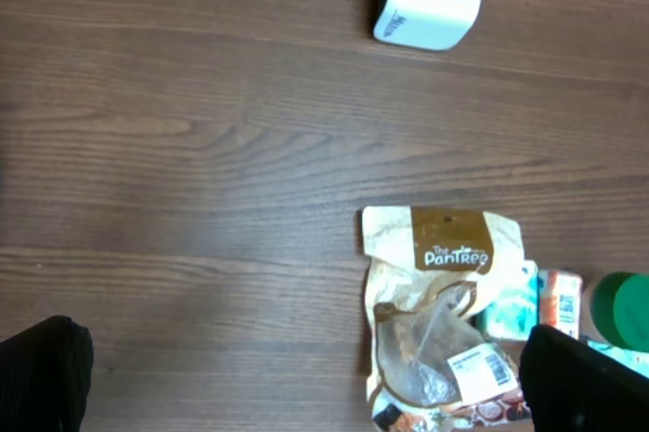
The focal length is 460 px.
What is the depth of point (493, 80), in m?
0.486
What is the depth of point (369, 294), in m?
0.419
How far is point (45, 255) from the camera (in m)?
0.382
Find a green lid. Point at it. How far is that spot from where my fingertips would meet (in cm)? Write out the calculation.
Where the fingertips would meet: at (296, 345), depth ~ 9.5 cm
Green lid: at (632, 301), depth ~ 37.9 cm
Forward = object depth - fingertip depth = 37.9 - 9.5 = 28.4 cm
Right of the fingertips ~ 28.1 cm
Down from the fingertips ~ 6.4 cm
Distance = sqrt(forward**2 + right**2 + down**2) = sqrt(28.4**2 + 28.1**2 + 6.4**2) = 40.5 cm
